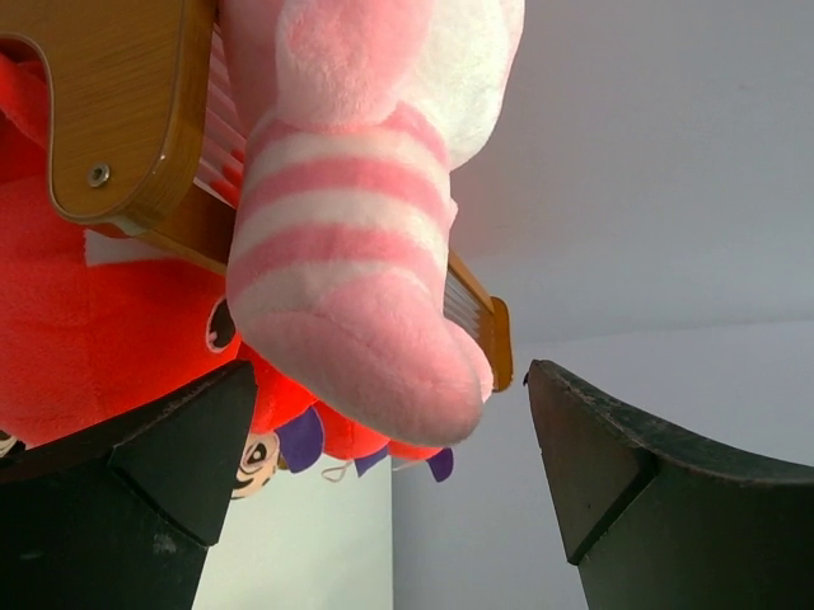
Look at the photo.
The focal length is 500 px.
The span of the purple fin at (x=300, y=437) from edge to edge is 3 cm.
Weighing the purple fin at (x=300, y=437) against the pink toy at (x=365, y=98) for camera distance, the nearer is the pink toy.
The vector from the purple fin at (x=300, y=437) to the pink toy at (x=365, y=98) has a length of 22 cm.
